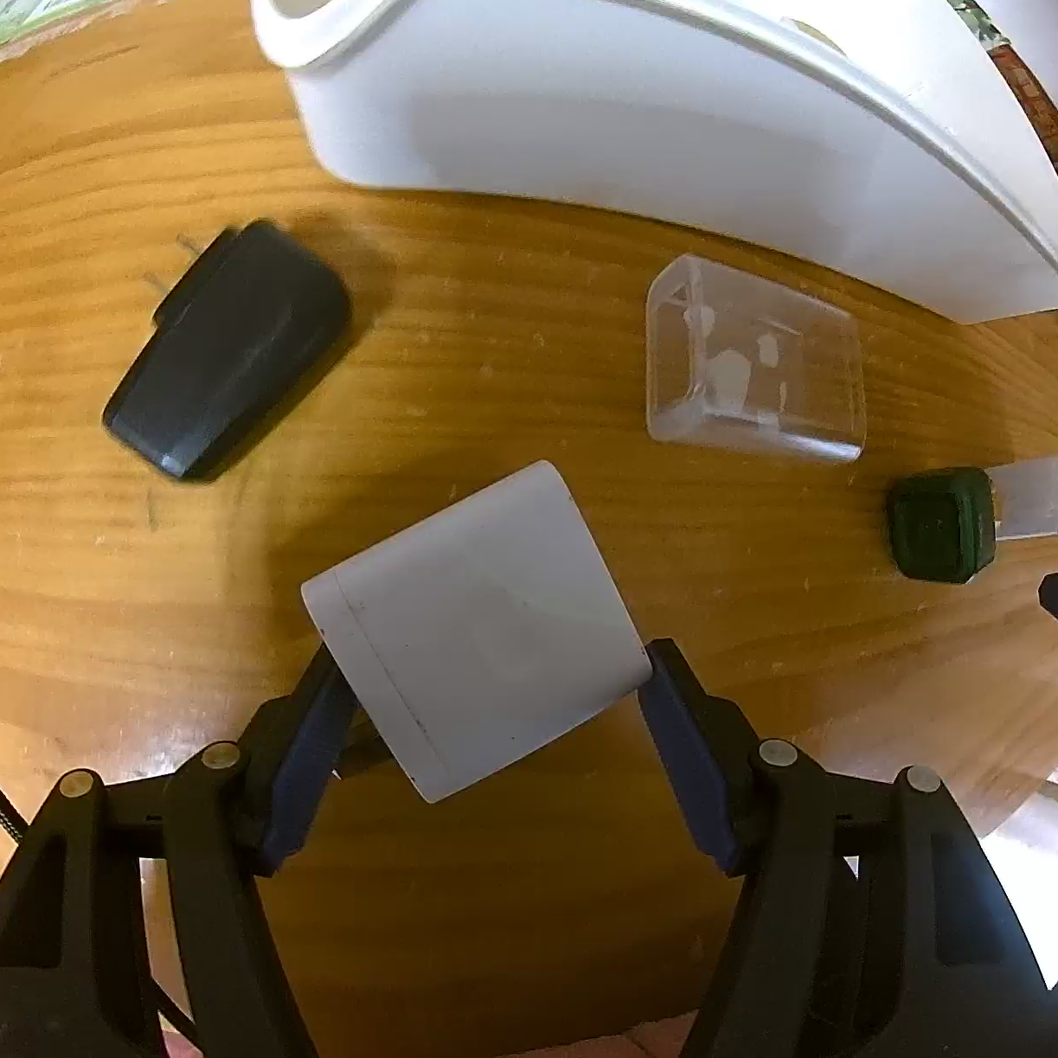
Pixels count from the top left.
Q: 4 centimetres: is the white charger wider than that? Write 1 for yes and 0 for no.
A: 1
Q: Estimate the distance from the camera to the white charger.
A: 9.7 centimetres
